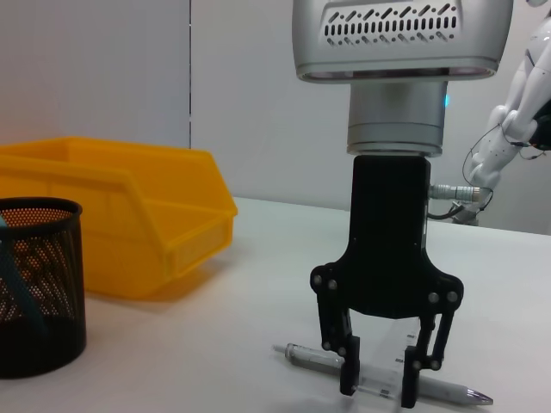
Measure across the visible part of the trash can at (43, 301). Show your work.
Real span ~ 12.7 cm
Opposite edges: (43, 198), (43, 372)
Span in pixels = 372 - 198 = 174 px
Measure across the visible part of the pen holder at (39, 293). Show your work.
Real span ~ 12.8 cm
Opposite edges: (43, 197), (43, 373)
Span in pixels = 373 - 197 = 176 px
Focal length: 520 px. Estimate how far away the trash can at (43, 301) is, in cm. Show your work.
Distance = focal length * real span / span in pixels = 520 * 12.7 / 174 = 38.0 cm
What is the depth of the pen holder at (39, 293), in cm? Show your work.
Distance = focal length * real span / span in pixels = 520 * 12.8 / 176 = 37.8 cm
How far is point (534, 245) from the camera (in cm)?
68.2
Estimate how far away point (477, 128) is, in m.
2.400
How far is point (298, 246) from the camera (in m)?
0.644
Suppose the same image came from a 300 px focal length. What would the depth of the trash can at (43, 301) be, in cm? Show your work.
Distance = focal length * real span / span in pixels = 300 * 12.7 / 174 = 21.9 cm
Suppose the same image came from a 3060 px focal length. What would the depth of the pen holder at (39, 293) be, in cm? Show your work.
Distance = focal length * real span / span in pixels = 3060 * 12.8 / 176 = 222.5 cm
